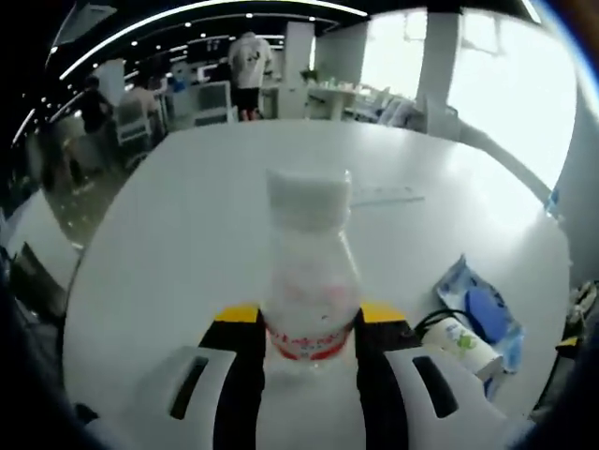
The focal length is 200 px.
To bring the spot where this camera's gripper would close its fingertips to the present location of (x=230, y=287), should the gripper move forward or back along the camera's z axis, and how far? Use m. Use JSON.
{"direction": "forward", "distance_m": 0.087}

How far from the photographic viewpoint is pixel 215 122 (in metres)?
1.721

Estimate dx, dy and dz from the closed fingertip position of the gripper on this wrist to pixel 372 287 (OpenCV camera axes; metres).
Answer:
(0.082, 0.032, 0.103)

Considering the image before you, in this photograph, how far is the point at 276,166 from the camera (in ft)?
1.424

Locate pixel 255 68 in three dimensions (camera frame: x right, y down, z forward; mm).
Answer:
(-581, -1674, 1678)

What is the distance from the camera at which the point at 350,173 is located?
1.435 ft

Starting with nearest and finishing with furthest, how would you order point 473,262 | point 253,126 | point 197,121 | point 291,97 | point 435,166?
point 473,262 < point 435,166 < point 253,126 < point 197,121 < point 291,97

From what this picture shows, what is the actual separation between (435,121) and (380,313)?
146.0cm

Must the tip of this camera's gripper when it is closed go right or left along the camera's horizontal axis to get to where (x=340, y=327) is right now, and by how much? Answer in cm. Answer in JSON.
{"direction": "right", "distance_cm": 1.9}

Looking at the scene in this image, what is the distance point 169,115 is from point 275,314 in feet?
11.305

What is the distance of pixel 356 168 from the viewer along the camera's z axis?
1.529 feet

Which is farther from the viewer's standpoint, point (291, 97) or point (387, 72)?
point (387, 72)

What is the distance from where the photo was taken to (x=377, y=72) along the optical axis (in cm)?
288.7

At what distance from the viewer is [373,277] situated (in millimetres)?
239

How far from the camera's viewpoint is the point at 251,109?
205.4 centimetres

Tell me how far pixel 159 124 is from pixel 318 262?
3.211 m

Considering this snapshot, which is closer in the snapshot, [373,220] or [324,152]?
[373,220]

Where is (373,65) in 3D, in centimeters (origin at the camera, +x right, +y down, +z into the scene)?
(131.6, -306.9, 288.8)

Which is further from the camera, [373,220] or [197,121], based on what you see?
[197,121]

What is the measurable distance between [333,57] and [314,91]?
2493 mm

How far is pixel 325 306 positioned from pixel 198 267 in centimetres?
20.6

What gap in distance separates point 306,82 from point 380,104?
1.373 meters

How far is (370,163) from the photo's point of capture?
0.498 m

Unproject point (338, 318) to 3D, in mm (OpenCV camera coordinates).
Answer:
(14, 46, 85)

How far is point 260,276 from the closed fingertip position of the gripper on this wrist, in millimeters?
118

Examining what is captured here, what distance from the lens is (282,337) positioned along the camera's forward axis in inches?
3.55

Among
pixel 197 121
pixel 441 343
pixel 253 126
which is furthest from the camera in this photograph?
pixel 197 121
